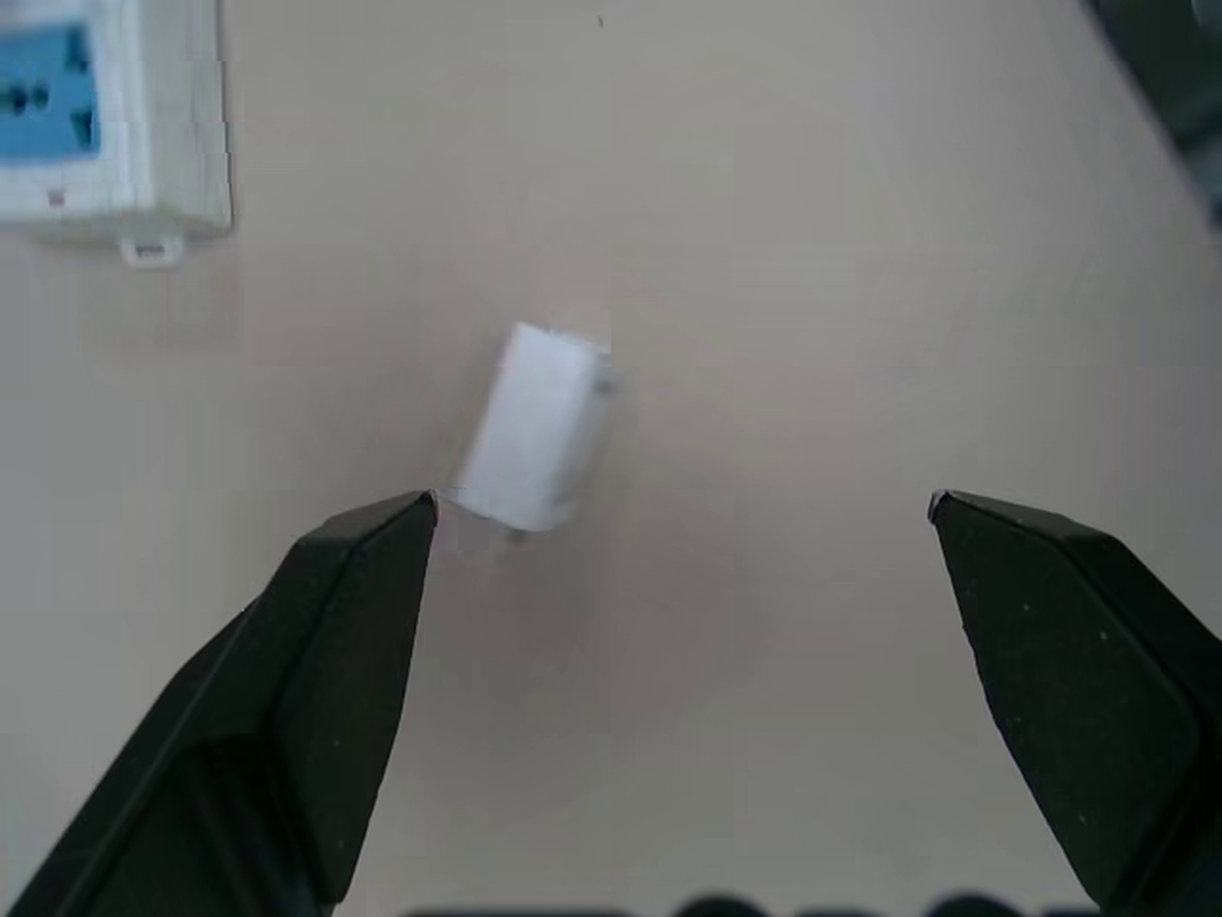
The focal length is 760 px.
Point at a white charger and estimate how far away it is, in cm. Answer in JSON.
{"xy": [524, 476], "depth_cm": 16.7}
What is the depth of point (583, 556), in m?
0.198
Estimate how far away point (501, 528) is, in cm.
20.1
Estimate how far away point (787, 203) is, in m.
0.180
